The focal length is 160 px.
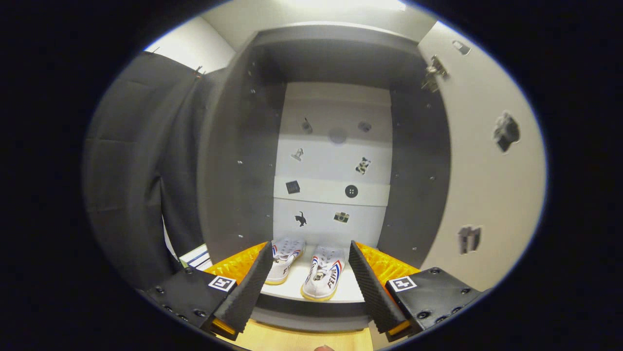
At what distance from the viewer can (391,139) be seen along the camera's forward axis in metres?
0.43

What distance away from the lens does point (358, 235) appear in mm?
450

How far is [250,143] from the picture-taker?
30.1 centimetres

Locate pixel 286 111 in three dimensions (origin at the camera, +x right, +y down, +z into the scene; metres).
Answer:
(-0.091, -0.247, 0.443)

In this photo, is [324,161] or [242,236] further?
[324,161]

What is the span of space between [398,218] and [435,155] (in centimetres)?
20.3

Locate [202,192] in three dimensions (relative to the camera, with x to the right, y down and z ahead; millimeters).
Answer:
(-162, 18, 187)

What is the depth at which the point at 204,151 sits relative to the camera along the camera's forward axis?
181 mm

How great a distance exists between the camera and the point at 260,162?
357mm

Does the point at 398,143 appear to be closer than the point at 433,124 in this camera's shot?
No

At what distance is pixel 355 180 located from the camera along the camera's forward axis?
0.44 metres

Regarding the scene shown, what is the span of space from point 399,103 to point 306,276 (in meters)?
0.57

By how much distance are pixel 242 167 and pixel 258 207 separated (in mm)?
130

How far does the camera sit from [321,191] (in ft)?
1.47

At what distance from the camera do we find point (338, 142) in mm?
438

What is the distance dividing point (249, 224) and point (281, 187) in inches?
6.48

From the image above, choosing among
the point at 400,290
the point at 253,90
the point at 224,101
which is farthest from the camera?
the point at 253,90
